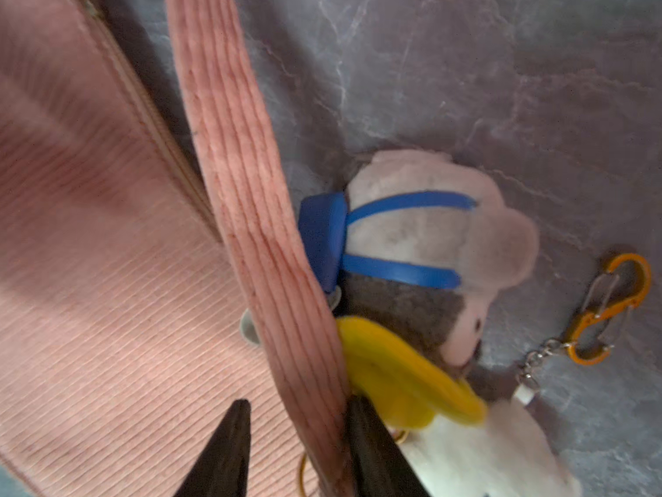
For alignment with the plush decoration at (x=425, y=273), the direction of travel is right.
The depth of the plush decoration at (x=425, y=273) is 0.08 m.
